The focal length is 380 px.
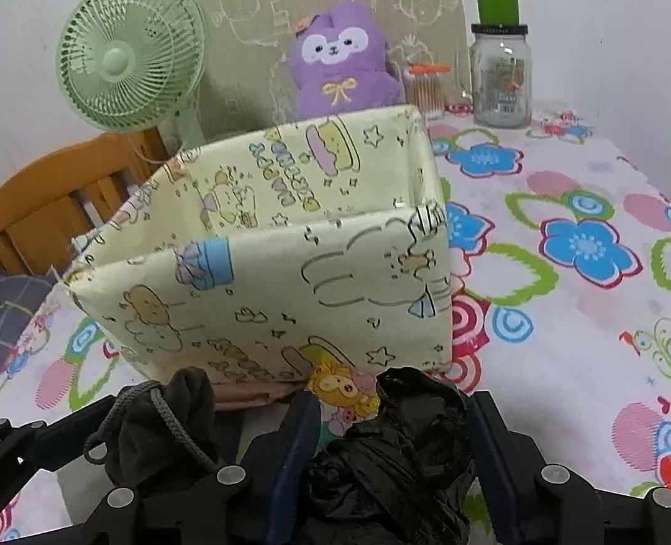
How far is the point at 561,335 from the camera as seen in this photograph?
0.606ft

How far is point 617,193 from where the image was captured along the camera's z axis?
0.914 ft

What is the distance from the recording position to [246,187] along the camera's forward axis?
0.943 ft

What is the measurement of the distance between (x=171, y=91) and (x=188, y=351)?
369 mm

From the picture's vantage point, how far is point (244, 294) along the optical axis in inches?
6.18

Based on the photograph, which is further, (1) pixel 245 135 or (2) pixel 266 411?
(1) pixel 245 135

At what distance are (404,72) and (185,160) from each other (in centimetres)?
35.5

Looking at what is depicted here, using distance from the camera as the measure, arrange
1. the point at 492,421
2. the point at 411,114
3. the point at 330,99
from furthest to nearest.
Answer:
the point at 330,99
the point at 411,114
the point at 492,421

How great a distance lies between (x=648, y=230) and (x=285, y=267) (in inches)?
11.23

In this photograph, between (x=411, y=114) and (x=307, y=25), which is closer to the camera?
(x=411, y=114)

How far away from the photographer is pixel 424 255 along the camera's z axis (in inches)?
5.47

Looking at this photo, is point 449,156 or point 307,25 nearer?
point 449,156

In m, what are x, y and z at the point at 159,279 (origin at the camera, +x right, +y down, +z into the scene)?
(-0.076, 0.002, 0.154)

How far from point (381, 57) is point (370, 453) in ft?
1.611

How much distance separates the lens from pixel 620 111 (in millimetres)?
480

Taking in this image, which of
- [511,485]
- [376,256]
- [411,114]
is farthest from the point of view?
[411,114]

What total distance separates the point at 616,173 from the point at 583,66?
0.295 metres

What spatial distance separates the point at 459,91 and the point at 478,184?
25.5cm

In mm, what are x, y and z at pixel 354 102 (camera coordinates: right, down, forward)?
(18, -215, 449)

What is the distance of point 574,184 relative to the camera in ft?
0.990

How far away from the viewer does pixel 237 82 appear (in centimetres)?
57.8

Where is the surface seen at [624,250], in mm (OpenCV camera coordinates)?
(210, -21, 222)

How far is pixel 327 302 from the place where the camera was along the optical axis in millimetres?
156
